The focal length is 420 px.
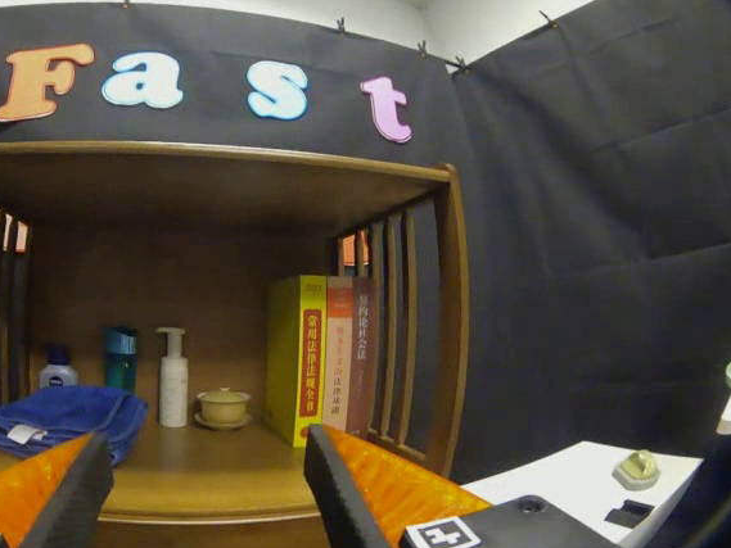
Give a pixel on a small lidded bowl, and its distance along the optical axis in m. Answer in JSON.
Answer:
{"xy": [222, 407], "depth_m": 0.608}

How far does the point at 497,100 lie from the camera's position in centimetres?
178.6

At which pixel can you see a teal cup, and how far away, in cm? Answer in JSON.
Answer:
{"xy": [121, 358], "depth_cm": 57.6}

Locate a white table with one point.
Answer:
[591, 480]

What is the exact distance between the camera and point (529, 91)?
1.585 m

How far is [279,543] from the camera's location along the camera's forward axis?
332 millimetres

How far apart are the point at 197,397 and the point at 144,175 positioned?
428 millimetres

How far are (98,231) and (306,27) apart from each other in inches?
55.25

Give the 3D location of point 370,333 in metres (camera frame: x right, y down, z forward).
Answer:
(0.011, 0.102, 0.639)

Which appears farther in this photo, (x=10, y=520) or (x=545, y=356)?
(x=545, y=356)

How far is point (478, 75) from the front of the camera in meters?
1.871

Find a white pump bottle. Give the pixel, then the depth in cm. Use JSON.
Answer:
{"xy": [174, 377], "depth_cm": 61.7}

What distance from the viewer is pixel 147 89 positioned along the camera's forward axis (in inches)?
41.76

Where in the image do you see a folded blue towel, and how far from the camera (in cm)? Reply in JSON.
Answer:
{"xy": [64, 419], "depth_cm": 37.5}

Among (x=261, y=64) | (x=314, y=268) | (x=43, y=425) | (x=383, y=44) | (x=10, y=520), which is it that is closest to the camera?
(x=10, y=520)

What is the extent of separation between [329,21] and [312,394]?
6.306 ft

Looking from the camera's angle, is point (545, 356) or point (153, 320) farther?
point (545, 356)

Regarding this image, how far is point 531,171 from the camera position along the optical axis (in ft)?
5.204

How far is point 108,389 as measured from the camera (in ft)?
1.575

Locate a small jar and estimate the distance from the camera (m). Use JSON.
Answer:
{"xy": [58, 368], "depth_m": 0.524}

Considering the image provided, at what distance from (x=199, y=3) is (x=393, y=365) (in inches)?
70.31

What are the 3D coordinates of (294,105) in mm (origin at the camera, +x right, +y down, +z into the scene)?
(-199, -649, 1306)

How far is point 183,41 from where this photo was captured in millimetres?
1172
